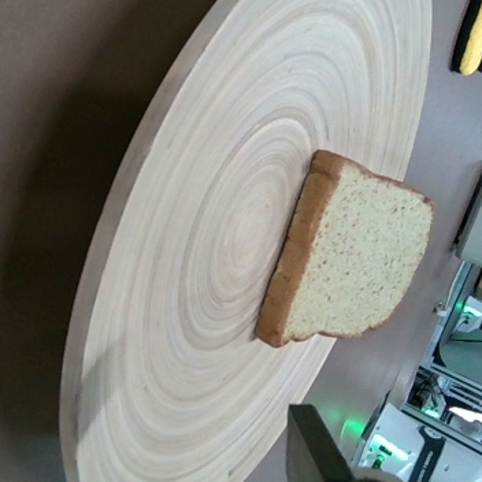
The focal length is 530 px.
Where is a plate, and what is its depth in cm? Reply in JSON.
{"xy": [196, 290], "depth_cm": 24.9}
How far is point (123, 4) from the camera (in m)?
0.168
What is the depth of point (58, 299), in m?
0.195
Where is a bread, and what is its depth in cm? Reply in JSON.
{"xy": [356, 249], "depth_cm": 32.9}
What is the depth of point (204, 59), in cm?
14.1
